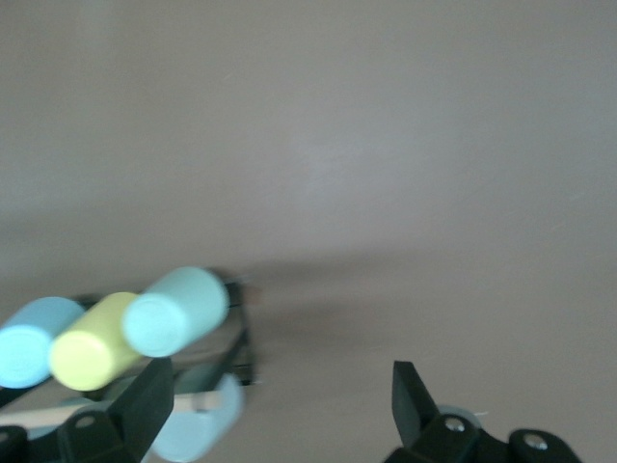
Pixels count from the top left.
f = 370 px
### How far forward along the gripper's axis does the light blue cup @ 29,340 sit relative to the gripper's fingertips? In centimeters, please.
16.2

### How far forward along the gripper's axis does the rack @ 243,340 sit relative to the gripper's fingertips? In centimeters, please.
28.6

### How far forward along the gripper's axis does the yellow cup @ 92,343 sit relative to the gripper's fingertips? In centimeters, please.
14.9

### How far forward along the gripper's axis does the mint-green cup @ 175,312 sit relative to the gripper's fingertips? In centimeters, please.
15.3

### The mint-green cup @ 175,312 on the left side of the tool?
Yes.

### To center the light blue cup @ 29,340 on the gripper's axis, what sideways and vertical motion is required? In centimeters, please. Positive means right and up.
[-23.8, -5.5]

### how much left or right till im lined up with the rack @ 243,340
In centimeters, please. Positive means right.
-7.0

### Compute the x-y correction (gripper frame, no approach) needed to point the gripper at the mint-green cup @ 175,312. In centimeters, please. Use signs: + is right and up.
[-10.3, -2.5]

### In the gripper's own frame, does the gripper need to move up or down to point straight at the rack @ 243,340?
down

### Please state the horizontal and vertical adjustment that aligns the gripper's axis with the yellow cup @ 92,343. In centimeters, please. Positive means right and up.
[-17.5, -5.3]

